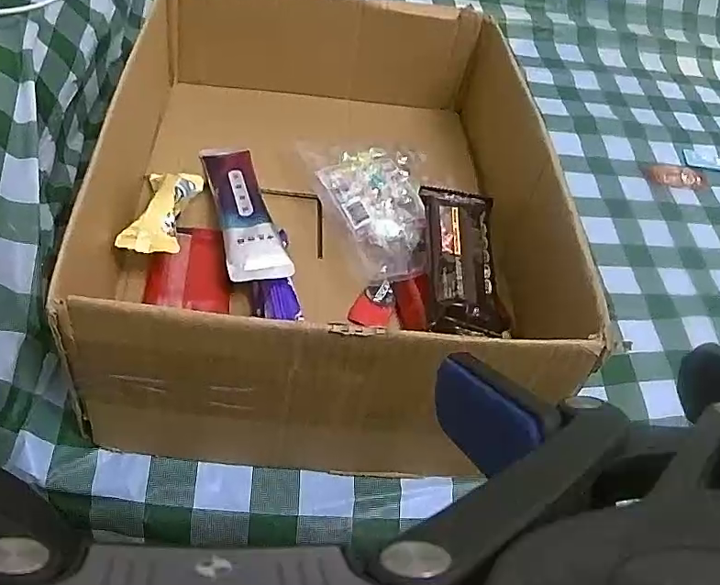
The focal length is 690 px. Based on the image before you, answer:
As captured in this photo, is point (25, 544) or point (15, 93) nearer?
point (25, 544)

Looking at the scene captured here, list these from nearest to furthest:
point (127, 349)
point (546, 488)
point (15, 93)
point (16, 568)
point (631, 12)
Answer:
point (16, 568) < point (546, 488) < point (127, 349) < point (15, 93) < point (631, 12)

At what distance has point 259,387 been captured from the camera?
13.35 inches

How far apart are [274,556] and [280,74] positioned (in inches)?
22.15

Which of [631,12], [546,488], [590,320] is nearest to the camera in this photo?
[546,488]

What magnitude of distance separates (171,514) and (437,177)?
33.0 cm

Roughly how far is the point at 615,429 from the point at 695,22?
92.6cm

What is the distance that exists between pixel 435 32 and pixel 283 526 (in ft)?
1.338

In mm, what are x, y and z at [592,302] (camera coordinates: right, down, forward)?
(126, 8, 354)

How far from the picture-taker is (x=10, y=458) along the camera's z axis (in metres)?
0.363

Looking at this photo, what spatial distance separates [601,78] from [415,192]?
368mm

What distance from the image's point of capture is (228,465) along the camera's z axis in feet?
1.299

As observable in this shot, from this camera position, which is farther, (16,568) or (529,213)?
(529,213)

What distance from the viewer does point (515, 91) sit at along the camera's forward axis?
0.490 m

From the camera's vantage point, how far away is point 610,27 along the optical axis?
0.797 meters

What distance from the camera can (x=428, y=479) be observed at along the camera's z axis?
1.357 feet

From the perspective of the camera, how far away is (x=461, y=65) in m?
0.577

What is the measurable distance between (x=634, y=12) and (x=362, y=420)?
2.356 feet

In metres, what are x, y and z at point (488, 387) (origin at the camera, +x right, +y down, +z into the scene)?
(0.025, 0.018, 0.127)

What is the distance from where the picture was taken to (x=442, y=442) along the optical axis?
385 millimetres

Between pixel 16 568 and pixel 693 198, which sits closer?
pixel 16 568

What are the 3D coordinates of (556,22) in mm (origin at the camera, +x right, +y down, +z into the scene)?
(253, -317, 770)

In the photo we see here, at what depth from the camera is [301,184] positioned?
0.521 meters
